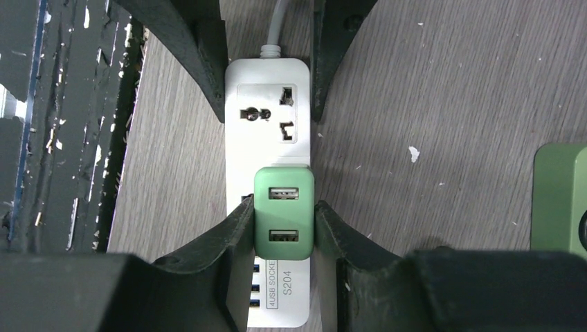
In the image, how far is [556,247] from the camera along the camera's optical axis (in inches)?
7.02

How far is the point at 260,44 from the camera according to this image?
195 mm

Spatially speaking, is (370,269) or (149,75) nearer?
(370,269)

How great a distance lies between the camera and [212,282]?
2.72 inches

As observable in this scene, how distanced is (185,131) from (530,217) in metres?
0.238

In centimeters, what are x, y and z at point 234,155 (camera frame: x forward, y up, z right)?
(17.0, 0.8, -3.1)

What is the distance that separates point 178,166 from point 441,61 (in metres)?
0.187

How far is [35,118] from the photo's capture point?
0.206 metres

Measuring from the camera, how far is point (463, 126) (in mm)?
193

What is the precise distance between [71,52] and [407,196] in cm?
24.6

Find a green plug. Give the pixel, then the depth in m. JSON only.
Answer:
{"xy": [284, 211], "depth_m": 0.126}

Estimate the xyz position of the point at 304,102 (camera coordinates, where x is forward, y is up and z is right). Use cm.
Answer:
(16.7, 3.7, 0.8)

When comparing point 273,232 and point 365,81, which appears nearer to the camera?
point 273,232

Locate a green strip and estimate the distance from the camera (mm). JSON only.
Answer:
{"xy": [561, 200], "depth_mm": 174}

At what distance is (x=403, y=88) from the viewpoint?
19.3cm

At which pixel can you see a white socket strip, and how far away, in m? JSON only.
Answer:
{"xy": [266, 111], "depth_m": 0.168}

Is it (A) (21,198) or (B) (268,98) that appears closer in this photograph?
(B) (268,98)

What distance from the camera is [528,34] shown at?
0.611 ft

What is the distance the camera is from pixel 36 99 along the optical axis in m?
0.204

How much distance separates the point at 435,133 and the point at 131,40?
212 mm
